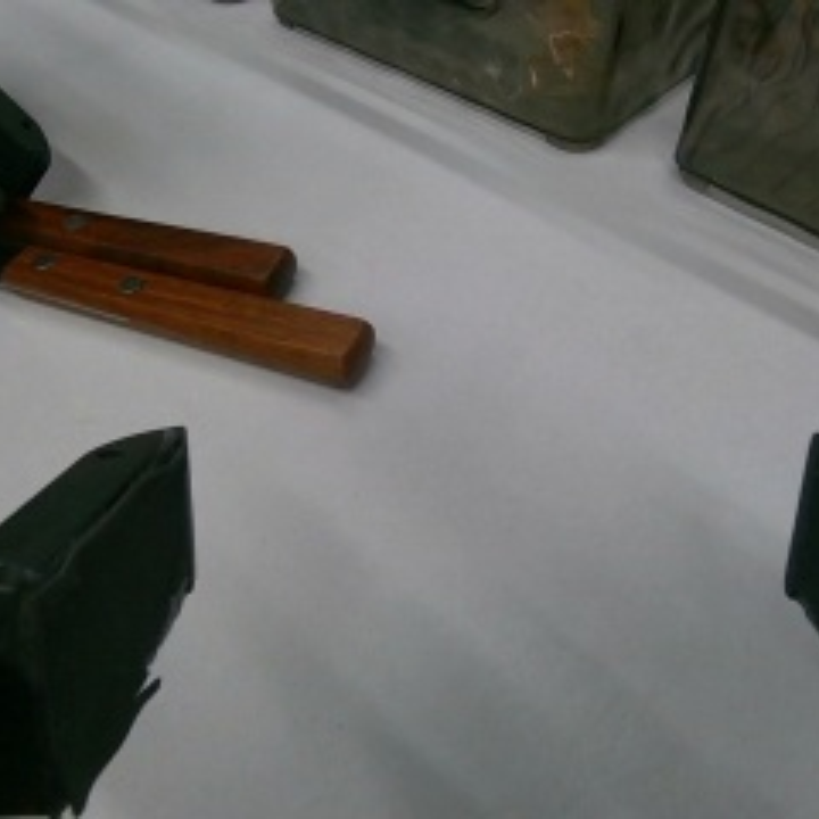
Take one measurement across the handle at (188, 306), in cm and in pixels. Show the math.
Physical span ≈ 1.4 cm
Edges: (180, 339), (194, 283)
Apparent span = √((194 − 180)² + (339 − 283)²) = 58 px
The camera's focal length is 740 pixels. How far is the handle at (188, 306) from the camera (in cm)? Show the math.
Depth = focal length × physical span ÷ apparent span = 740 × 1.4 ÷ 58 = 17.9 cm
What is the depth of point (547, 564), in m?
0.141
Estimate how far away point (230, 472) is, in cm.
15.7
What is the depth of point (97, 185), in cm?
22.4
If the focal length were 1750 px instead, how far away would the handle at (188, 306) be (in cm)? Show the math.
Depth = focal length × physical span ÷ apparent span = 1750 × 1.4 ÷ 58 = 42.2 cm
